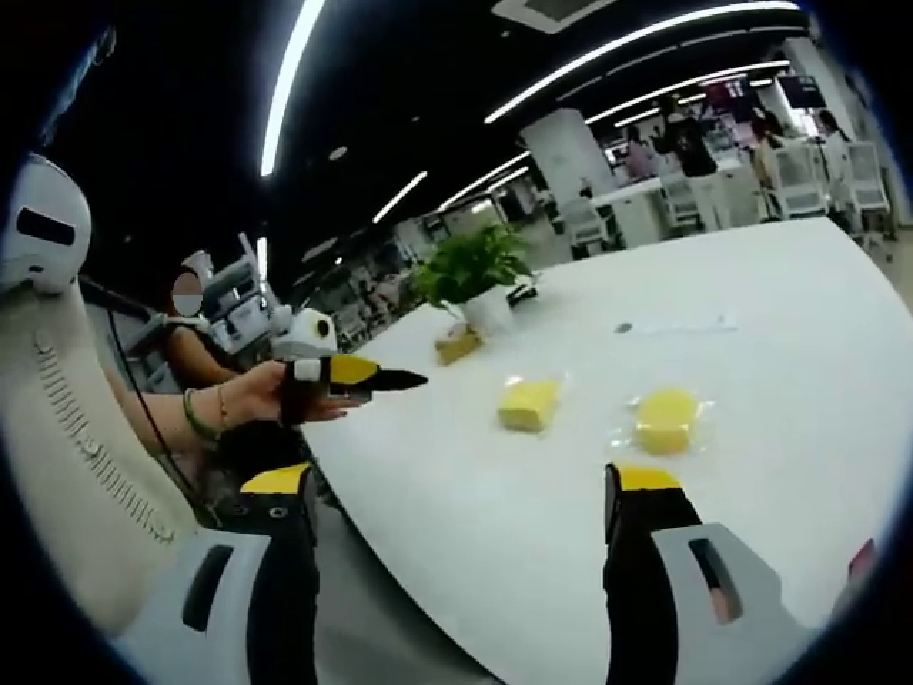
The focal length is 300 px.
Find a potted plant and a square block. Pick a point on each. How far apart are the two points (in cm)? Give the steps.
Potted plant: pixel (471, 271), depth ≈ 82.4 cm
Square block: pixel (529, 404), depth ≈ 44.9 cm
Difference in the image plane ≈ 29.5 cm
Depth difference = 82.4 - 44.9 = 37.5 cm
Total distance = √(difference in the image plane² + depth difference²) = √(29.5² + 37.5²) = 47.7 cm
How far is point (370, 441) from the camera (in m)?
0.682
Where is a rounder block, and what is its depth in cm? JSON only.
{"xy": [666, 420], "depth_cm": 27.4}
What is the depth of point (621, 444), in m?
0.328
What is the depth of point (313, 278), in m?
5.146
